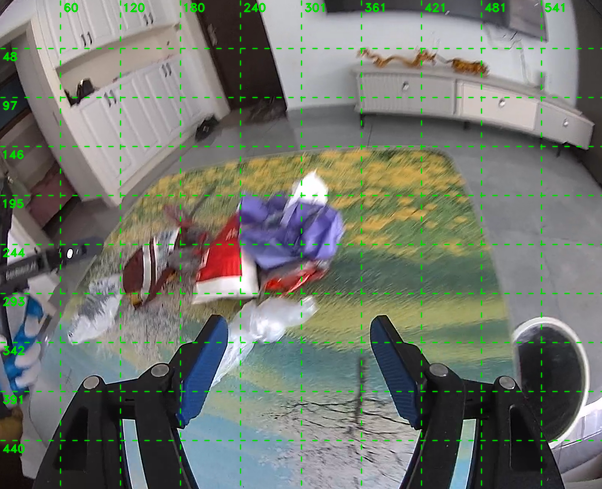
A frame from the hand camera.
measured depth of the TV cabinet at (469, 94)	1.07 meters
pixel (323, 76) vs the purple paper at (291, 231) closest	the purple paper at (291, 231)
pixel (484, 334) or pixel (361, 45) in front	pixel (484, 334)
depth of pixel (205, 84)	2.21 meters
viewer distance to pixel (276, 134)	1.73 meters
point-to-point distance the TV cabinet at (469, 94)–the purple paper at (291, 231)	1.59 meters
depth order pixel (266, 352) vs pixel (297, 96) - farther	pixel (297, 96)
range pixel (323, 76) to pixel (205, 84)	1.43 meters
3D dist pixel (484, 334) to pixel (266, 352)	0.18 meters
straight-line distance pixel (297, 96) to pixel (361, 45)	0.67 meters
